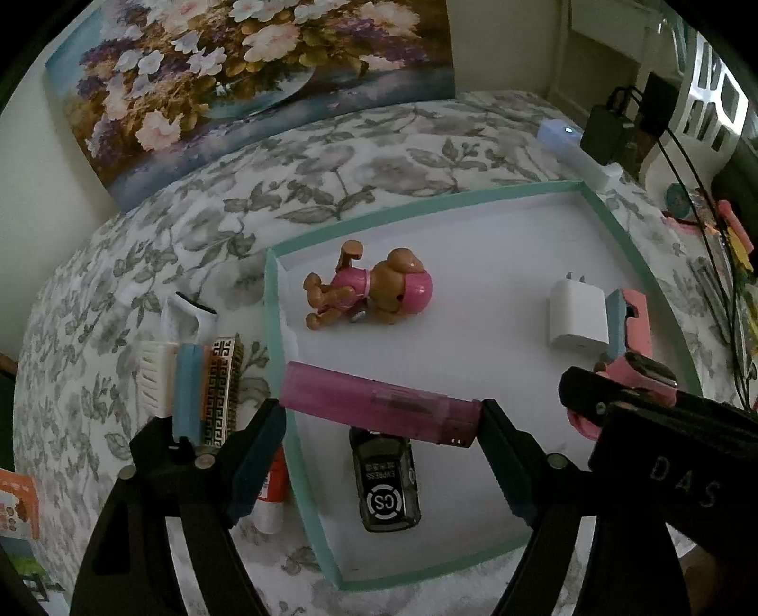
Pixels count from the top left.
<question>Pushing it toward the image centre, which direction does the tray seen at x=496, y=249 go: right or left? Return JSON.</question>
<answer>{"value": "left"}</answer>
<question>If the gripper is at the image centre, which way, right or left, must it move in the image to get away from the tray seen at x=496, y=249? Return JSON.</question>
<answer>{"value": "left"}</answer>
